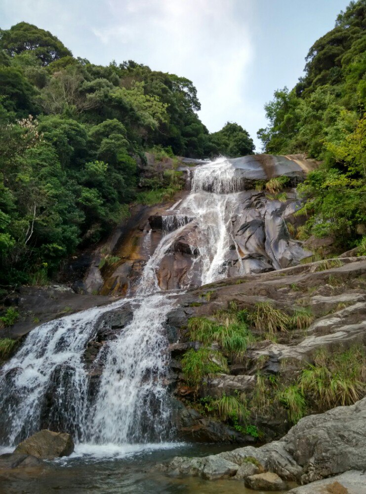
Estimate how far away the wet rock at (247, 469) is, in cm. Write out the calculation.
Edge pixels: (234, 477), (259, 468)
Real size ≈ 35.4 cm
Size in pixels = √((259 − 234)² + (477 − 468)²) = 27 px
Focal length ≈ 330 px
Depth = focal length × real size / size in pixels = 330 × 35.4 / 27 = 432.7 cm
